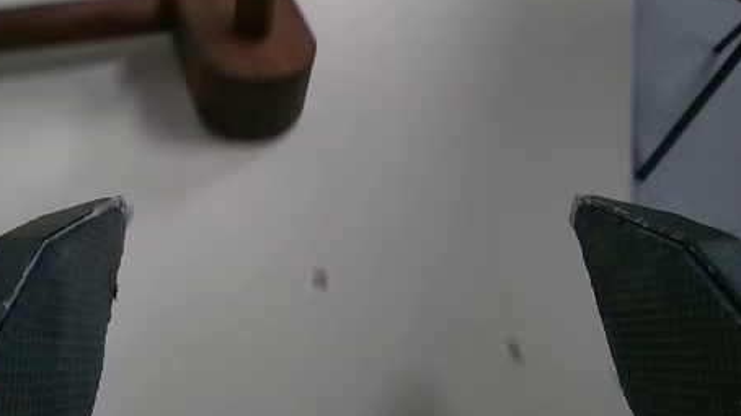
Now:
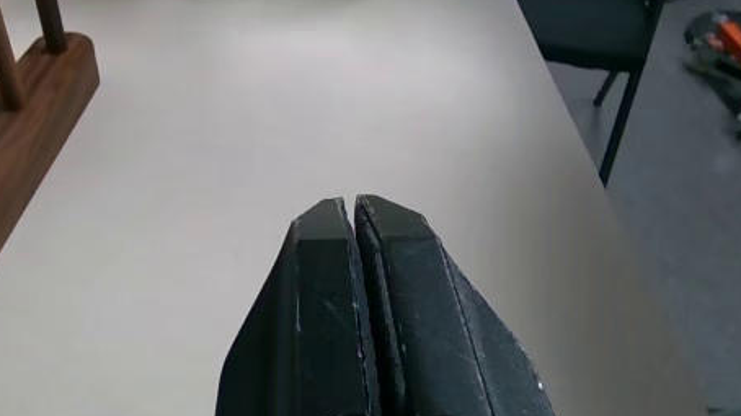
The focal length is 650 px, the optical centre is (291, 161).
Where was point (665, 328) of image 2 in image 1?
[631, 25]
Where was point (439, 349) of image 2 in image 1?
on the gripper
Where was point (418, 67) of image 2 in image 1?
out of view
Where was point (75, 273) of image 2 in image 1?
out of view
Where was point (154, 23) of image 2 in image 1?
out of view
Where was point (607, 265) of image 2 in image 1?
out of view
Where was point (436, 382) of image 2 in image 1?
on the gripper
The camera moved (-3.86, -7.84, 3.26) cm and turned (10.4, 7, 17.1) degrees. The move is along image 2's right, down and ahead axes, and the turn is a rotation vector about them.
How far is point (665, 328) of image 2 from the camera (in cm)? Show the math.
In image 1: (631, 25)
Lens distortion: small
Corrected for the turn = (631, 25) rotated by (-10.4, -7, -17.1) degrees = (495, 72)
Parallax in y = 72 − 328 = -256 px
Pixels from centre = 72 − 161 = -89 px
Depth = (focal length × move down − pixels from centre × move ahead) ÷ parallax = (650 × (-7.84) − (-89) × 3.26) ÷ (-256) = (-5096 − (-290.14)) ÷ (-256) = -4805.86 ÷ (-256) = 18.8 cm
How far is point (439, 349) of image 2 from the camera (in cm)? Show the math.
In image 1: it moves with the camera, so can't triangulate
Estimated depth ≈ 6.5 cm
